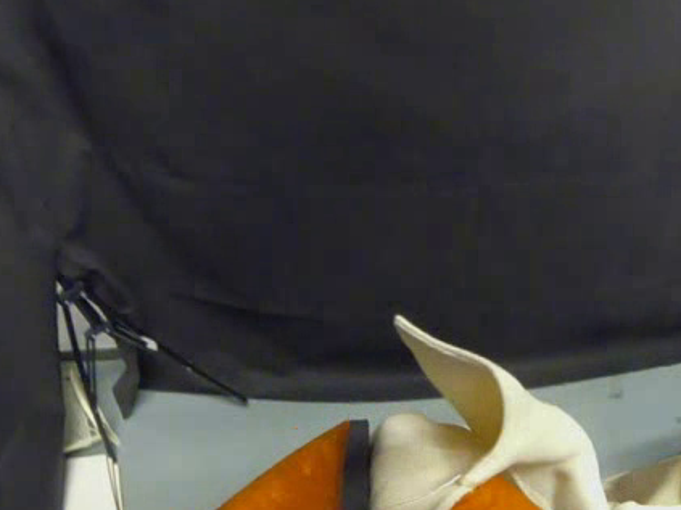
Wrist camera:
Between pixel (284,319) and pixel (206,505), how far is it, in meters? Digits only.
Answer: 0.506
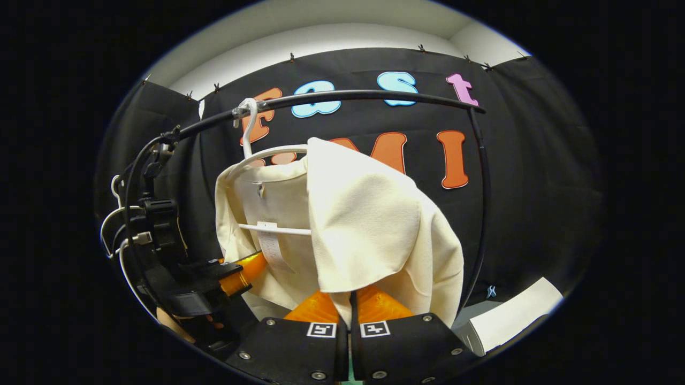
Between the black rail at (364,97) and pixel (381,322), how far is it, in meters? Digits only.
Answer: 0.272
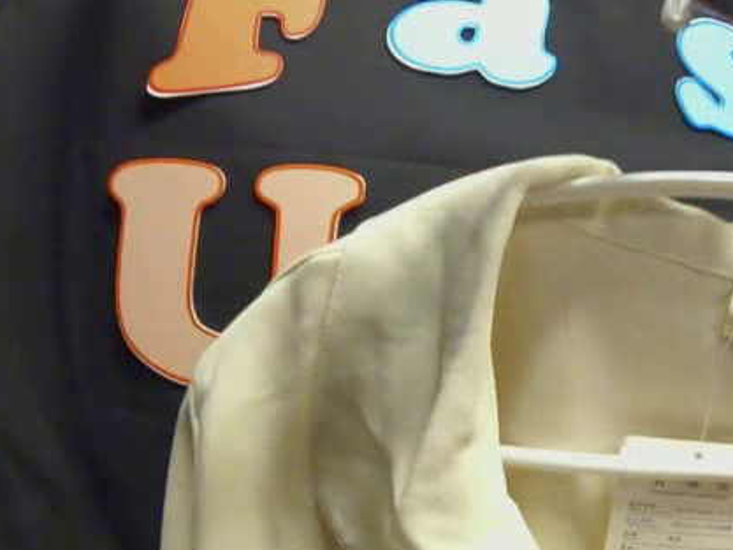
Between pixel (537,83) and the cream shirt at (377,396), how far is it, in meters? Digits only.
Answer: 0.667
